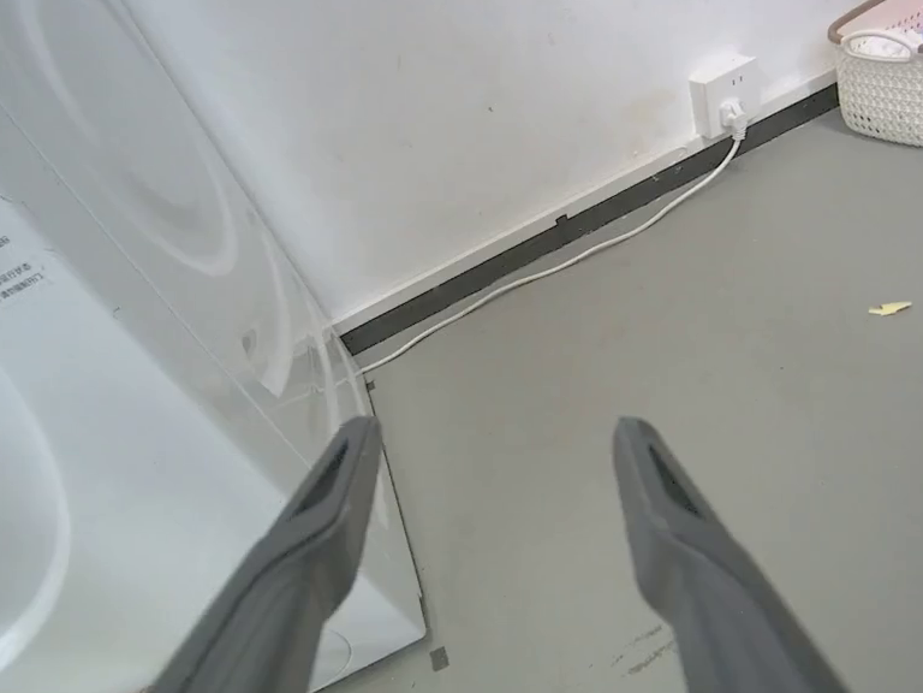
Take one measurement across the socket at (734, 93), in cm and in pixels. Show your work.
True size ≈ 10.7 cm
Opposite edges: (692, 99), (760, 91)
Apparent size = √((760 - 692)² + (99 - 91)²) = 68 px
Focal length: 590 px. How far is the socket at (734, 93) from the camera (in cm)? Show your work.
Distance from the camera = focal length × true size / apparent size = 590 × 10.7 / 68 = 92.8 cm
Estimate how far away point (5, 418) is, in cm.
32.1
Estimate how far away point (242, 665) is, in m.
0.06
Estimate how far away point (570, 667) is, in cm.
51.5
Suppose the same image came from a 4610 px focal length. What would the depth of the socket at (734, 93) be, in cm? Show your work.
Distance from the camera = focal length × true size / apparent size = 4610 × 10.7 / 68 = 725.4 cm
